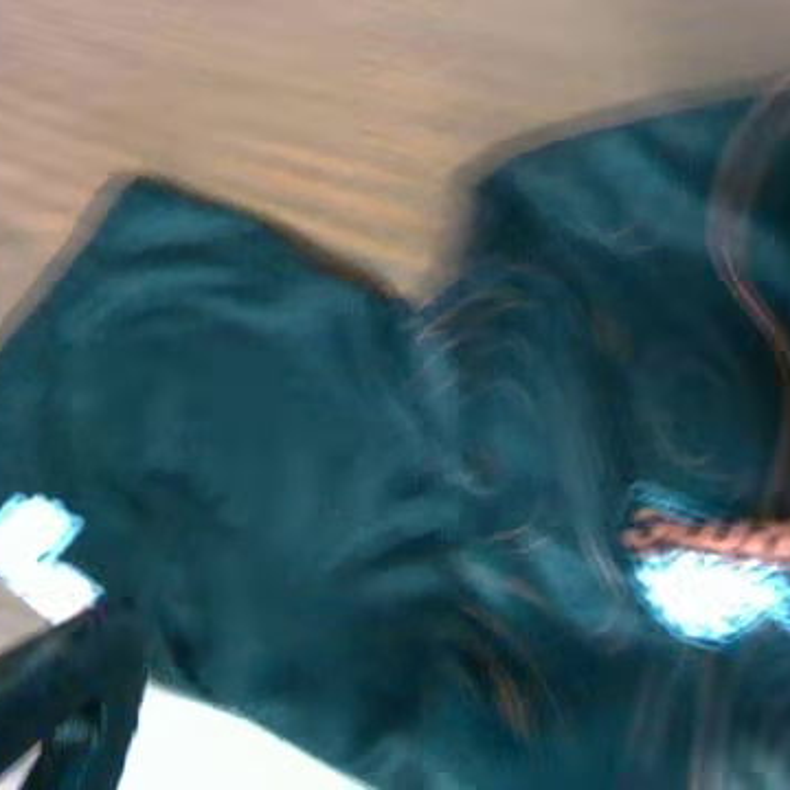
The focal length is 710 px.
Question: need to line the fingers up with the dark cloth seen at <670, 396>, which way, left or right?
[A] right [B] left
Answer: [A] right

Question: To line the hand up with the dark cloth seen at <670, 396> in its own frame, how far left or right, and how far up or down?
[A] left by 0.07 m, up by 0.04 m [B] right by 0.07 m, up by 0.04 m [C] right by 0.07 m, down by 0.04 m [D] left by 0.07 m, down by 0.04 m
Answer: [C] right by 0.07 m, down by 0.04 m

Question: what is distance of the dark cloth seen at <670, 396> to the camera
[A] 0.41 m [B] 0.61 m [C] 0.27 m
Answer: [C] 0.27 m

